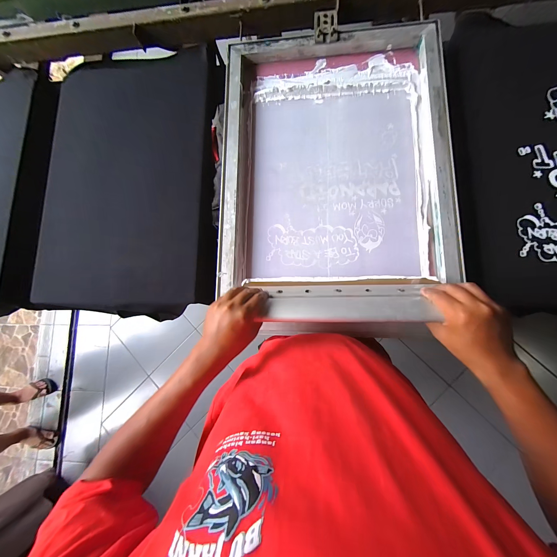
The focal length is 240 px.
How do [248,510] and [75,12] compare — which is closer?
[248,510]

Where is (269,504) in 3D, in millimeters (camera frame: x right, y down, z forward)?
(-6, 160, 168)

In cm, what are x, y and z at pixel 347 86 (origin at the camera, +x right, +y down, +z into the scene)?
(15.1, -42.3, 52.4)

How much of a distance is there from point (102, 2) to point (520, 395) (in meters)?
1.20

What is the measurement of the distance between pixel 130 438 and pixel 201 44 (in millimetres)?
851

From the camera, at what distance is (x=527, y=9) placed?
61.5cm

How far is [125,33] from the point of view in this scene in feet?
1.91

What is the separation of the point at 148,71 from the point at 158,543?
2.906 feet

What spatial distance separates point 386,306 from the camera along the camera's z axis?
1.151 feet

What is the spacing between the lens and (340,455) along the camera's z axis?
19.8 cm

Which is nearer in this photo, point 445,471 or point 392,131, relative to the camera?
point 445,471

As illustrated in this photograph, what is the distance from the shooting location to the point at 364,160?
50.7 centimetres

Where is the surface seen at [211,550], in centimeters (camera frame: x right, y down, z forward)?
(-4.3, 17.6, 15.4)

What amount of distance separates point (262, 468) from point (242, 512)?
0.103 feet

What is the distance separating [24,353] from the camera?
154.1 cm

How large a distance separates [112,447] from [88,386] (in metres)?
1.59

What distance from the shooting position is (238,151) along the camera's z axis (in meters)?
0.52

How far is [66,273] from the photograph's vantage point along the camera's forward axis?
557 millimetres

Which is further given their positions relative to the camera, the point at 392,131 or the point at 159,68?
the point at 159,68

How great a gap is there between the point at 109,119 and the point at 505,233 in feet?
2.89

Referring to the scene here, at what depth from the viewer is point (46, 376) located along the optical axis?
144.6 centimetres

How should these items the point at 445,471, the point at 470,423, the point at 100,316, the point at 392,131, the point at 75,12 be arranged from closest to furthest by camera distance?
the point at 445,471 < the point at 392,131 < the point at 470,423 < the point at 75,12 < the point at 100,316

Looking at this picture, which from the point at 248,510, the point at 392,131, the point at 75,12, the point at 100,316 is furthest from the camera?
the point at 100,316
